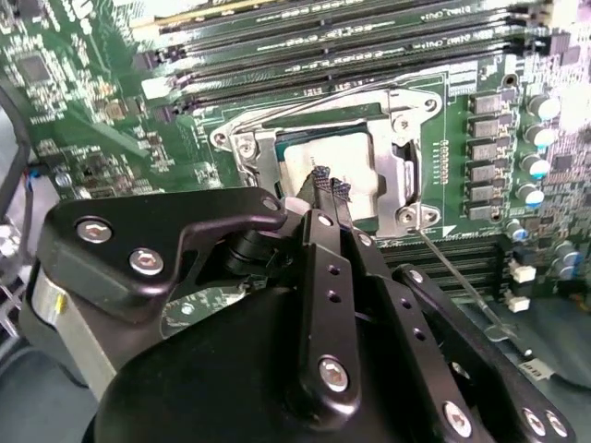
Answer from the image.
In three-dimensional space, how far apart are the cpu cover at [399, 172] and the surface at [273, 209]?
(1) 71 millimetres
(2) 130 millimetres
(1) 71 millimetres
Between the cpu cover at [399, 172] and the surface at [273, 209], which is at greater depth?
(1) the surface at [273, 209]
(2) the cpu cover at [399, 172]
(2) the cpu cover at [399, 172]
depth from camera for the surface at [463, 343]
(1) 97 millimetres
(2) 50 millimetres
(1) 97 millimetres
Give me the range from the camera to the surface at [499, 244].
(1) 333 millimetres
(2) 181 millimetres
(2) 181 millimetres
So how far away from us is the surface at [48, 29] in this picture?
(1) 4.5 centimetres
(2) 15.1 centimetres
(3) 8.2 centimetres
(2) 15.1 centimetres
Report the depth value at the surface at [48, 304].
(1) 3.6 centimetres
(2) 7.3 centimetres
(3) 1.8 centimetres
(2) 7.3 centimetres
